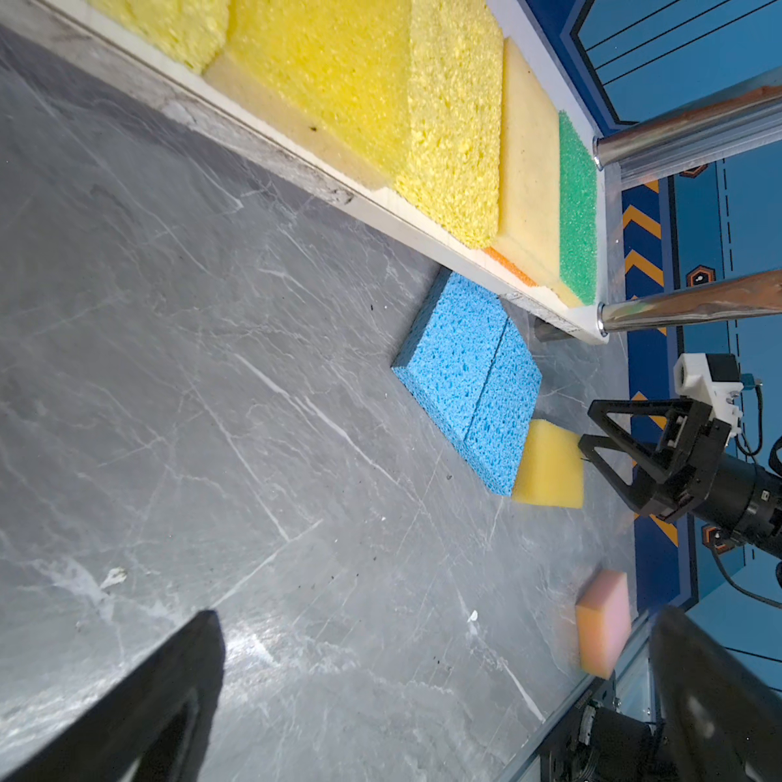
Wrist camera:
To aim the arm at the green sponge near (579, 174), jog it eleven centimetres right and seven centimetres up.
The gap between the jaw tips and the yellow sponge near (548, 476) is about thirty-two centimetres.
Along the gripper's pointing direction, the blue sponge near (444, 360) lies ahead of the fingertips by twenty-one centimetres.
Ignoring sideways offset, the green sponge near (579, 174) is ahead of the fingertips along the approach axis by thirty centimetres.
